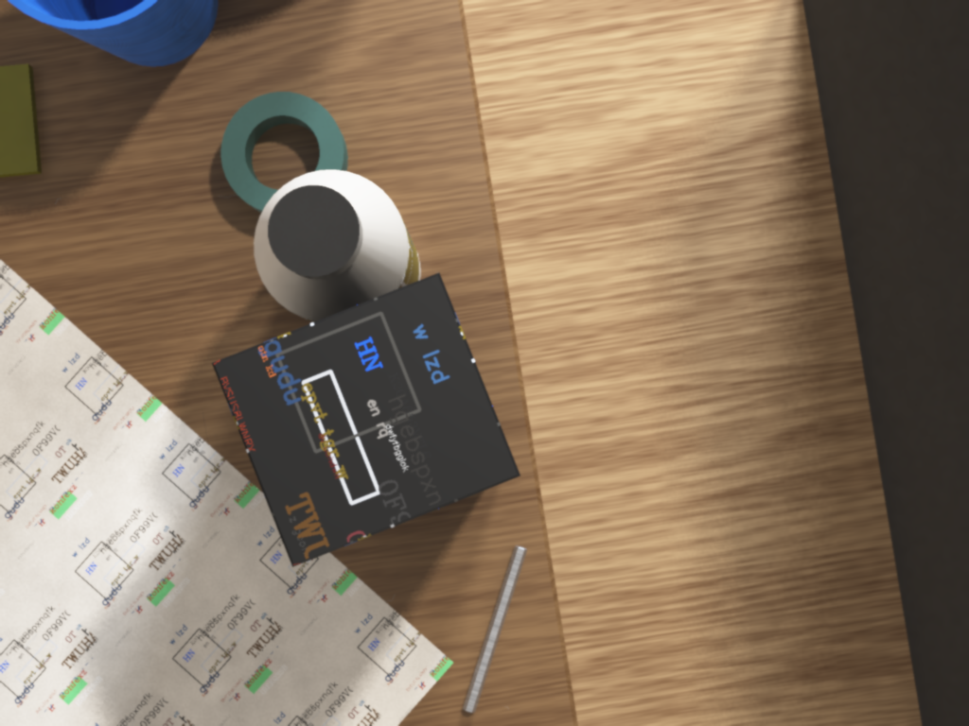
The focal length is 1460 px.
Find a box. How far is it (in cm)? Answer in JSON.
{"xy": [365, 419], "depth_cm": 44.4}
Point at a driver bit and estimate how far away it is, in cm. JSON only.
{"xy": [495, 629], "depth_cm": 63.4}
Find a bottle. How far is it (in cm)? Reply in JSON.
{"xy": [332, 244], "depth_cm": 47.5}
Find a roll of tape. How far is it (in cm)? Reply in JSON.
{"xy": [266, 118], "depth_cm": 62.4}
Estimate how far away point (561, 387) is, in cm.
142.8
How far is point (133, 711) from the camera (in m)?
0.638
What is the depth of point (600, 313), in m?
1.429
